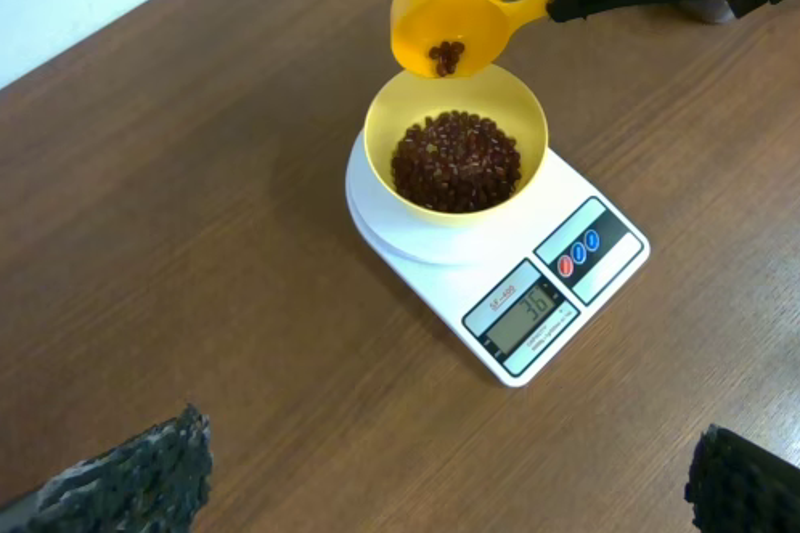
| gripper line to the pale yellow bowl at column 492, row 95, vertical (wrist cam) | up 0.018 meters |
| pre-approach end effector alignment for the small yellow scoop | left 0.007 meters / up 0.074 meters |
| left or right from the gripper to the white scale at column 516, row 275 | right |
| the pale yellow bowl horizontal side vs hand | right |
